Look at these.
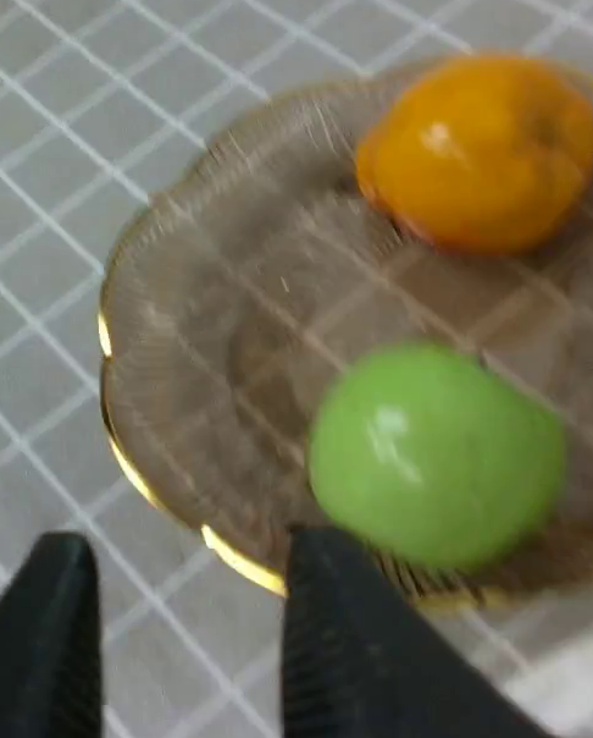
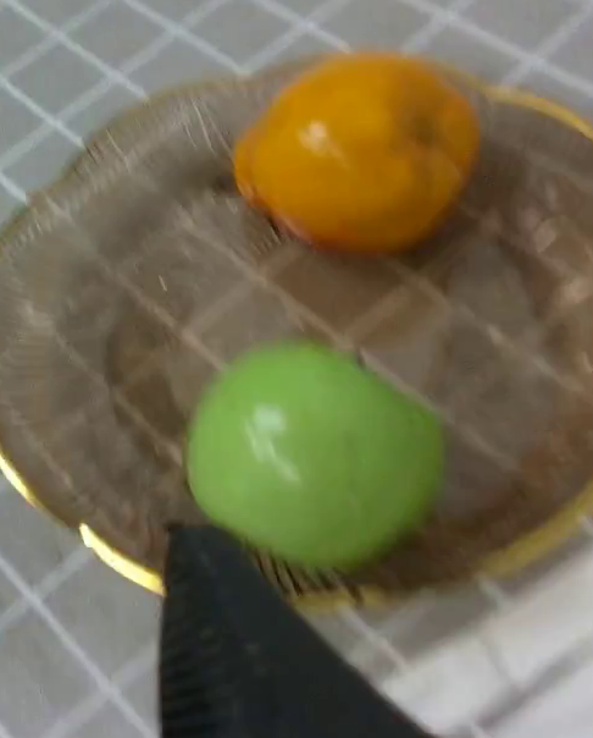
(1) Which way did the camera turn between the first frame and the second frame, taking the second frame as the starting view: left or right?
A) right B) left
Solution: B) left
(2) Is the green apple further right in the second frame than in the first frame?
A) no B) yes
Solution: A) no
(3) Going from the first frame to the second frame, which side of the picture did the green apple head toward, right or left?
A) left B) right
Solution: A) left
